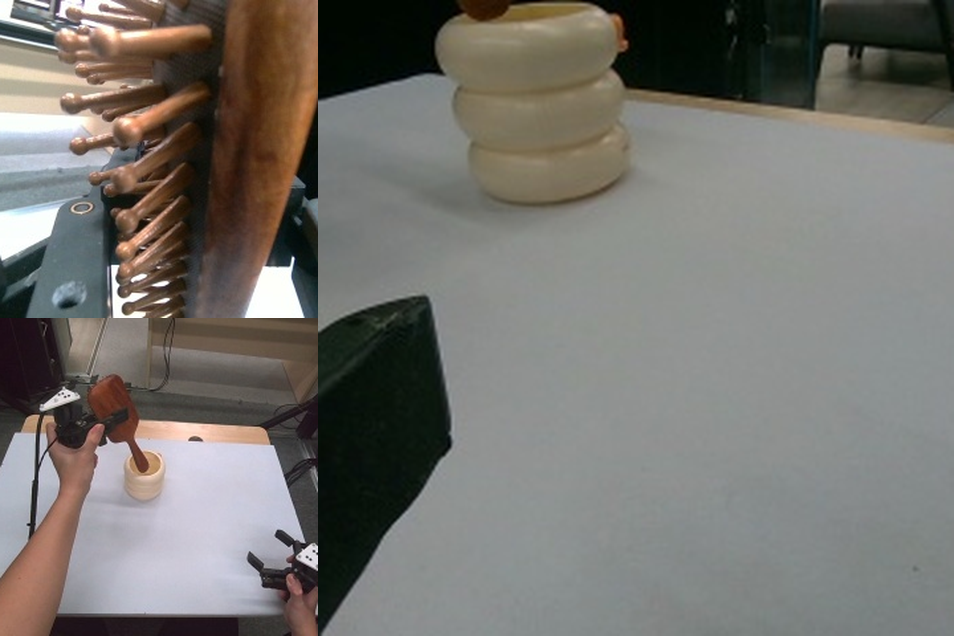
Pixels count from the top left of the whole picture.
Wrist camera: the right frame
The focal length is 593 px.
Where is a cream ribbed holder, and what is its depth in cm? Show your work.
Location: (534, 104)
Endpoints: (451, 106), (622, 101)
Apparent span = sqrt((622 - 451)^2 + (106 - 101)^2) = 171 px
Physical span: about 9.7 cm
Distance from the camera = focal length * physical span / apparent span = 593 * 9.7 / 171 = 33.6 cm
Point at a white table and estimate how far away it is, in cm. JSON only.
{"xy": [773, 272], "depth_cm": 27.9}
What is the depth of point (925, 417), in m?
0.196
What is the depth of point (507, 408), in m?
0.212
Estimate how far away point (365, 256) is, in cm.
31.6
